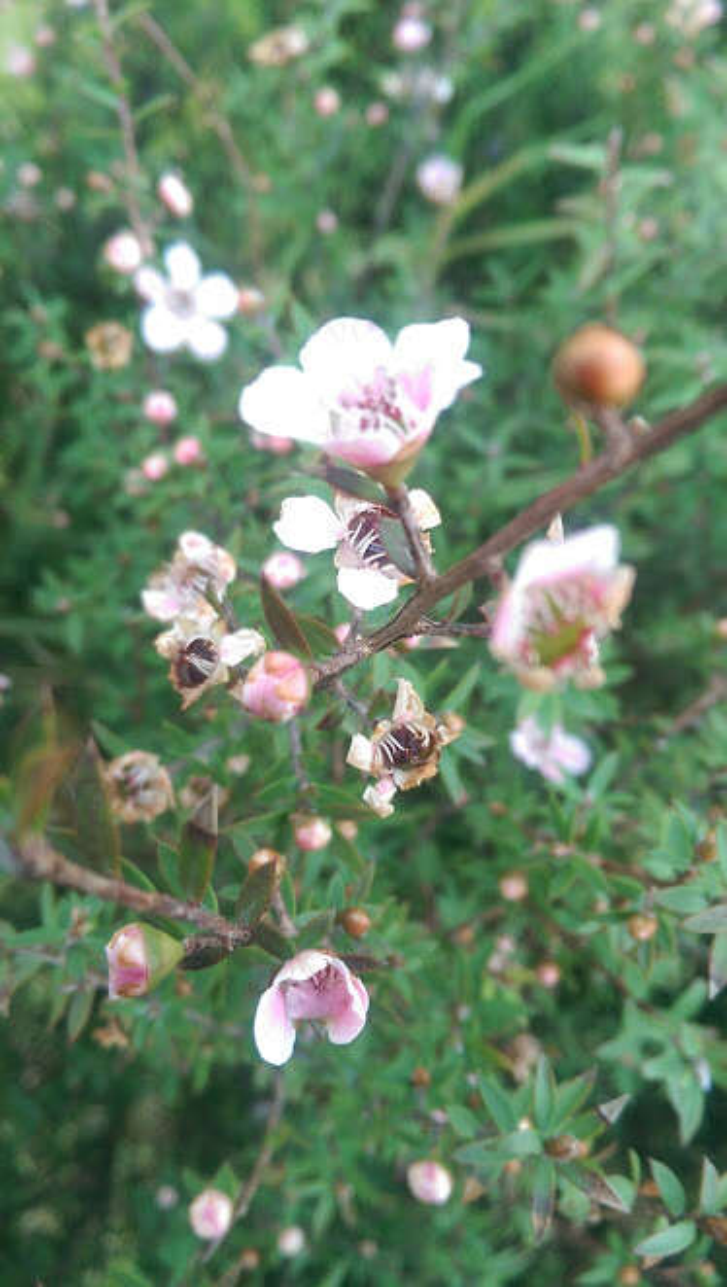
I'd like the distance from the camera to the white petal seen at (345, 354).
About 0.082 m.
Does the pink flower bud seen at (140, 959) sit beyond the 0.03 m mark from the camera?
Yes.
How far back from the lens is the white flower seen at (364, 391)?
About 0.083 m.
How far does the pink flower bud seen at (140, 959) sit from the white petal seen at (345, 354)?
About 0.043 m.
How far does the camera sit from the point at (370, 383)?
About 0.083 m.
